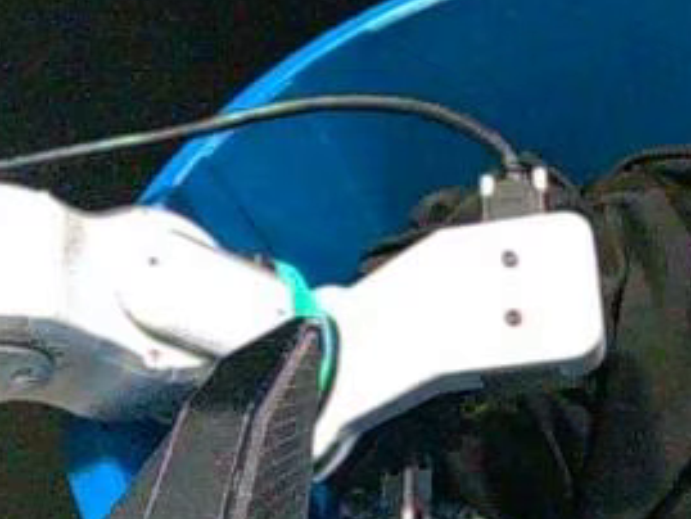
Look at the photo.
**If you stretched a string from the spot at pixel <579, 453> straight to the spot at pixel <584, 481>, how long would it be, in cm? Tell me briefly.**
The spot at pixel <579, 453> and the spot at pixel <584, 481> sit about 1.0cm from each other.

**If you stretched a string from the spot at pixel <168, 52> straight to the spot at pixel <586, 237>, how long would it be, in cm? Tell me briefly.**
The spot at pixel <168, 52> and the spot at pixel <586, 237> sit about 31.4cm from each other.

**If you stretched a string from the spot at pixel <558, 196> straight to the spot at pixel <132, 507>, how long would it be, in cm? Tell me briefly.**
The spot at pixel <558, 196> and the spot at pixel <132, 507> sit about 25.5cm from each other.

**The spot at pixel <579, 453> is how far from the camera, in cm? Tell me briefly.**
The spot at pixel <579, 453> sits 35.6cm from the camera.

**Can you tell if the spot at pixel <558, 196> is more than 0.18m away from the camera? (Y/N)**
Y

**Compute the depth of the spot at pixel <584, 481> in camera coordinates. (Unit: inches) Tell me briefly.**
From the lens, the spot at pixel <584, 481> is about 14.0in away.

